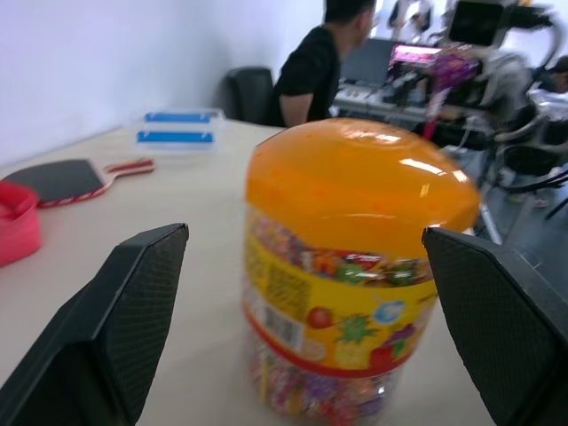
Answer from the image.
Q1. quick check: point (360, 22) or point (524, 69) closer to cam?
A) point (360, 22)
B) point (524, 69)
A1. B)

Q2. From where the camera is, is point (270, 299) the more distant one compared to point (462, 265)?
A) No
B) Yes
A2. B)

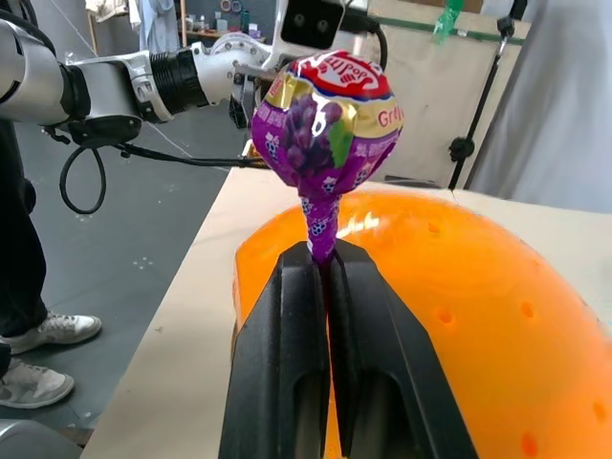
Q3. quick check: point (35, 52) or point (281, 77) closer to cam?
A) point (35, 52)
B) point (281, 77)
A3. B)

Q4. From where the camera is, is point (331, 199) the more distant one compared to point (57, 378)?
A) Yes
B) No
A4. B)

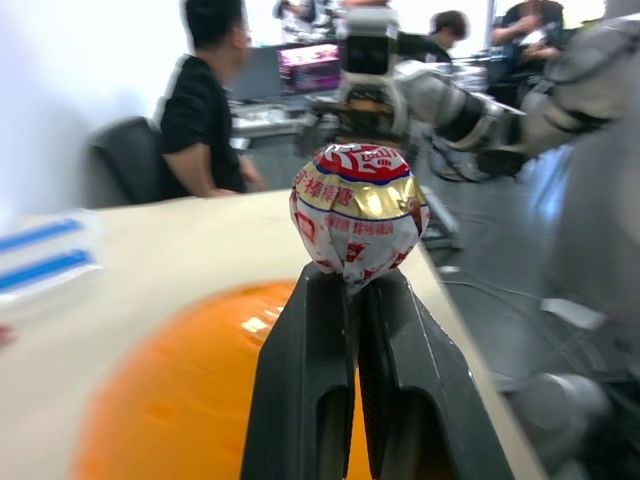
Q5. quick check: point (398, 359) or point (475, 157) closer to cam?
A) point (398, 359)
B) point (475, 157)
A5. A)

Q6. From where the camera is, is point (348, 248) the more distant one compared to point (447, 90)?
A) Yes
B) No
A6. B)

